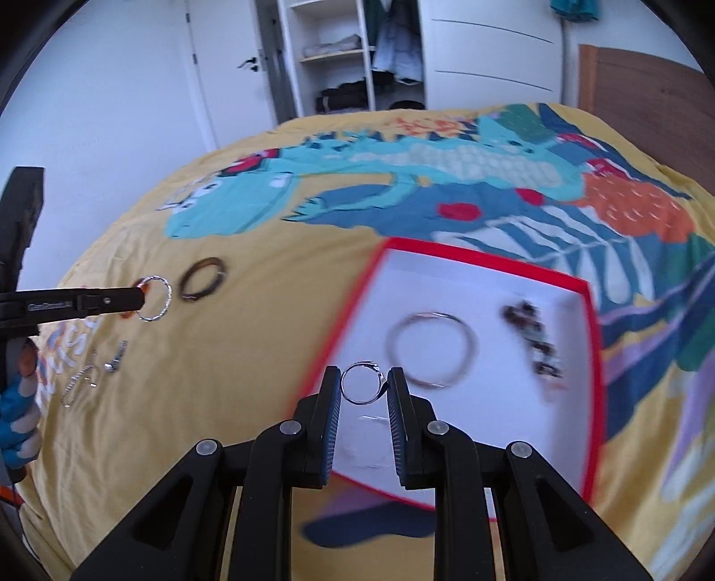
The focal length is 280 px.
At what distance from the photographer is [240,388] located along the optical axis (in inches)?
8.36

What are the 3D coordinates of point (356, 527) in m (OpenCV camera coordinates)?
(-0.005, 0.143, 0.135)

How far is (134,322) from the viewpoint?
0.960ft

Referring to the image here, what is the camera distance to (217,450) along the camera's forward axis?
6.4 cm

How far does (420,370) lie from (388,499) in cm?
10.2

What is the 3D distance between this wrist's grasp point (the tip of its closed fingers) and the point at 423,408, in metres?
0.043

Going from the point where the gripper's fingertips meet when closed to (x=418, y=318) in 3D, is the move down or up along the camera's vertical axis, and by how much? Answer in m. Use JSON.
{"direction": "up", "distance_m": 0.025}

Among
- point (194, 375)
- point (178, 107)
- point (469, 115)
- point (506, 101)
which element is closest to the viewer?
point (194, 375)

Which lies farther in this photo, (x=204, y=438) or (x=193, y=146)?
(x=193, y=146)

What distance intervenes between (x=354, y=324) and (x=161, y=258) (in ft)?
1.260

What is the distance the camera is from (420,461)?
0.224ft

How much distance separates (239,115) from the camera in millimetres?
1496

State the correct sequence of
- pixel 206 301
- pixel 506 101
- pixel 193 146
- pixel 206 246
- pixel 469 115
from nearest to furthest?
pixel 206 301 → pixel 206 246 → pixel 469 115 → pixel 506 101 → pixel 193 146

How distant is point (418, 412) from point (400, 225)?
0.282 metres

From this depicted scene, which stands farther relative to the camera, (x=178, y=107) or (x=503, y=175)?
(x=178, y=107)

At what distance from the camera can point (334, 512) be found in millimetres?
143

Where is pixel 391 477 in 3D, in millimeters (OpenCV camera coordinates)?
(18, 116, 159)

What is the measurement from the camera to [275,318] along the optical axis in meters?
0.260

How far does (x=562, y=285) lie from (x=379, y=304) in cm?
17.9

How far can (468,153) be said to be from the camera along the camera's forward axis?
1.621 ft

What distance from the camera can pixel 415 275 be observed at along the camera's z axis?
0.892ft

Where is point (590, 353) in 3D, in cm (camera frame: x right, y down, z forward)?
(18.3, 3.9, 16.4)

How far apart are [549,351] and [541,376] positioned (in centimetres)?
2.1

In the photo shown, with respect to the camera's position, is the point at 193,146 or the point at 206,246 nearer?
the point at 206,246

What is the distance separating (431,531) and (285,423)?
0.445 feet

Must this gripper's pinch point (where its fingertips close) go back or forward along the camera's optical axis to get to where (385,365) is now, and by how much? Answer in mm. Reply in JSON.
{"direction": "forward", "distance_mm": 86}

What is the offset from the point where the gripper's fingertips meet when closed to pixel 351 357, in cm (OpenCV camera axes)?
(-1.1, 0.6, 9.4)
